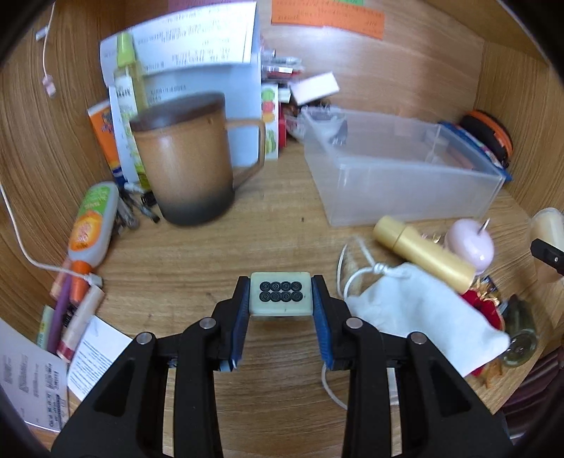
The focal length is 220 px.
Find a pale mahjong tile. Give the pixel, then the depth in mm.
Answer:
(280, 297), 105 mm

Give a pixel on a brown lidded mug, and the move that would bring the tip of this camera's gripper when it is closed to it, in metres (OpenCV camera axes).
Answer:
(187,159), offset (-0.075, -0.090, 0.025)

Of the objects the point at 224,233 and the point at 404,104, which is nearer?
the point at 224,233

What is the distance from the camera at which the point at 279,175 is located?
272 millimetres

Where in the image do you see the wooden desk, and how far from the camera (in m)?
(268, 243), 0.194 m

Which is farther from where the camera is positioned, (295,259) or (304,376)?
(295,259)

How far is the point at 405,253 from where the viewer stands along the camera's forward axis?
0.158 m

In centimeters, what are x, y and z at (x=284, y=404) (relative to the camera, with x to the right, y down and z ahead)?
(0.1, 10.8, 10.1)

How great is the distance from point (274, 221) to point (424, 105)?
0.451m

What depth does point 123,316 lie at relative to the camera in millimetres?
134

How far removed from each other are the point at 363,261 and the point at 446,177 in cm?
12.2

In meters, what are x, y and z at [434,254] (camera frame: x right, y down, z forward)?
(0.126, 0.021, 0.147)

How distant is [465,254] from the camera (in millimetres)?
148

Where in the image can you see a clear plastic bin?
(395, 166)

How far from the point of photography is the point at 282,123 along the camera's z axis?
0.279 m

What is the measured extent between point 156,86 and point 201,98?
0.117 metres

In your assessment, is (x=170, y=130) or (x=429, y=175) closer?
(x=170, y=130)

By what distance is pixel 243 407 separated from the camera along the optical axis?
0.098m

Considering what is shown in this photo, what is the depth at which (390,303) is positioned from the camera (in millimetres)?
121

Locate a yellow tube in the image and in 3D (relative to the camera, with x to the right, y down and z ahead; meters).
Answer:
[423,254], at (0.116, 0.021, 0.150)

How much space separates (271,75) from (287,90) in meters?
0.032

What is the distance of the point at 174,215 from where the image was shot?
19.1 cm
